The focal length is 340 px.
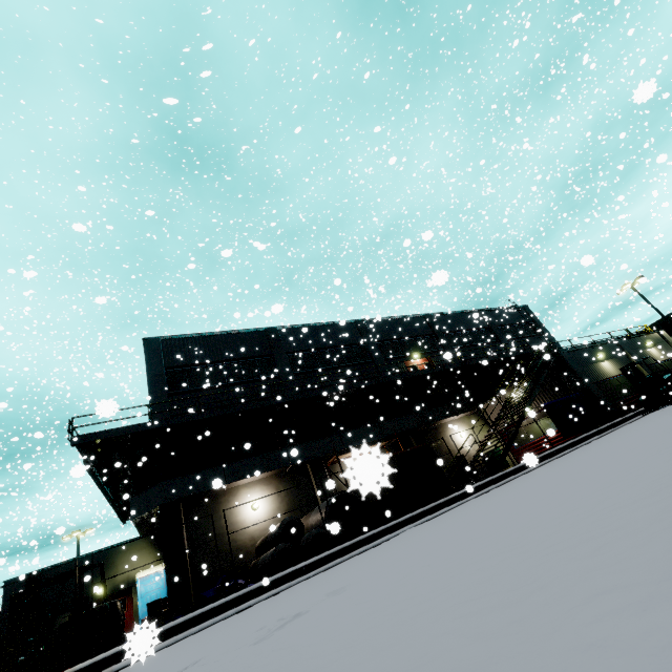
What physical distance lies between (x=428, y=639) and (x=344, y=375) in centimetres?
2428

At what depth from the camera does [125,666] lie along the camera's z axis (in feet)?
18.1

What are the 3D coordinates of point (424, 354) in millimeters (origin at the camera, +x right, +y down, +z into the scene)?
(7909, 1638, 29953)

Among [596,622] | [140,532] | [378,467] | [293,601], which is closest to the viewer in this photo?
[378,467]

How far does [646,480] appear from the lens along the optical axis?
2420 millimetres

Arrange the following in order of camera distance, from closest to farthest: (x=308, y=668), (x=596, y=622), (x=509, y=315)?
(x=596, y=622) → (x=308, y=668) → (x=509, y=315)

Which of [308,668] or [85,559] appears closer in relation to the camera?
[308,668]

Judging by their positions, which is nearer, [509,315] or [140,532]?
[140,532]

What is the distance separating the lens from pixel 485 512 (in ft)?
15.8

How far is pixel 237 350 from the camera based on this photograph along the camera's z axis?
23656 millimetres

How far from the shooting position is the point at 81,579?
8766 mm

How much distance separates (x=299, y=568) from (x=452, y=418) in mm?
20395

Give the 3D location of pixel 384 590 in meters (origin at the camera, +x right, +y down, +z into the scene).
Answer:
(0.37, 1.95, 2.58)

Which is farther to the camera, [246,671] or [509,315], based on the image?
[509,315]

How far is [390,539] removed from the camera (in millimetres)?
8125

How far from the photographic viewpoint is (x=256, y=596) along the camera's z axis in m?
6.94

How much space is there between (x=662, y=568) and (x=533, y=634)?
0.47 meters

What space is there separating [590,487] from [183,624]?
7.35m

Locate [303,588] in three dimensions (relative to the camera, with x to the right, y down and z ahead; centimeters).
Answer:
(-53, 419, 558)

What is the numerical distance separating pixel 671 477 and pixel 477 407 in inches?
1113

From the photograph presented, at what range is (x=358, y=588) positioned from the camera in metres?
3.16

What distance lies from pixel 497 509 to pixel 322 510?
1108 cm

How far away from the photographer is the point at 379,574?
346 centimetres
